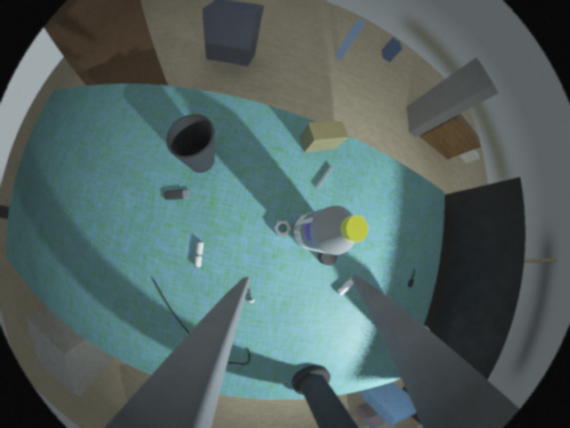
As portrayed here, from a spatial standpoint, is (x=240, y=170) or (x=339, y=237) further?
(x=240, y=170)

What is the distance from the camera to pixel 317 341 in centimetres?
33.4

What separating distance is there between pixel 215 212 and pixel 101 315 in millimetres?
367

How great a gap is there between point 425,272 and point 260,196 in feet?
1.627

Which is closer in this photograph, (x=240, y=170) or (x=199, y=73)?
(x=240, y=170)

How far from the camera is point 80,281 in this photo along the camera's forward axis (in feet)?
0.734

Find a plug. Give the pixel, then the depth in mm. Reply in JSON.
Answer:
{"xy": [176, 194], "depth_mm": 297}

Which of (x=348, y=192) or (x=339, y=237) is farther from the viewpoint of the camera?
(x=348, y=192)

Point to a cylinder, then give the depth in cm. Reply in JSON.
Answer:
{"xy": [327, 259], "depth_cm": 33.4}

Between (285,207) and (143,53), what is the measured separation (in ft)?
4.711

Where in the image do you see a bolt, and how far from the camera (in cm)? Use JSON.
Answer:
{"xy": [249, 297], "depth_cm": 30.6}

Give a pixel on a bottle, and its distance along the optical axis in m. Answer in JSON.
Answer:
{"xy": [329, 230], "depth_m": 0.223}

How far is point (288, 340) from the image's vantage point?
0.321 metres

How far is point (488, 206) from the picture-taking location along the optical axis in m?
0.329

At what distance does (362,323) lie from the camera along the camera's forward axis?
36.1 centimetres

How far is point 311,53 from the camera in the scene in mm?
1579

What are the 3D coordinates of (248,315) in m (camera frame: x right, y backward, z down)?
(-0.068, -0.311, 0.186)

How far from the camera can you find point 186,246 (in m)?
0.300

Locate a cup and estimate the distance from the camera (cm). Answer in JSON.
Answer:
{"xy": [192, 142], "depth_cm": 28.9}

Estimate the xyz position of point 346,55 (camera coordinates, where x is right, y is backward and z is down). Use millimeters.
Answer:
(779, -1714, -1990)

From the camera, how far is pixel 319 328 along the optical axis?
33.8 cm

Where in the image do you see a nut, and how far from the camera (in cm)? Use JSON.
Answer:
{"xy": [286, 226], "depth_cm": 33.6}

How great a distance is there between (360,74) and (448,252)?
2210 mm
